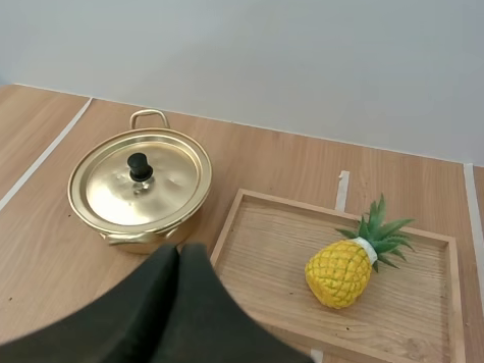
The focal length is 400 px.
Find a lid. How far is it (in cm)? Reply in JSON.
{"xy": [145, 179], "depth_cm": 46.4}
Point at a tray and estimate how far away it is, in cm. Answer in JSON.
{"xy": [402, 327], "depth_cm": 39.5}
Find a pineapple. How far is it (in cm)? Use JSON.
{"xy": [337, 272], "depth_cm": 38.1}
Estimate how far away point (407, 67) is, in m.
0.48
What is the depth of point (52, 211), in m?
0.53
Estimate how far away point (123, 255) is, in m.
0.48
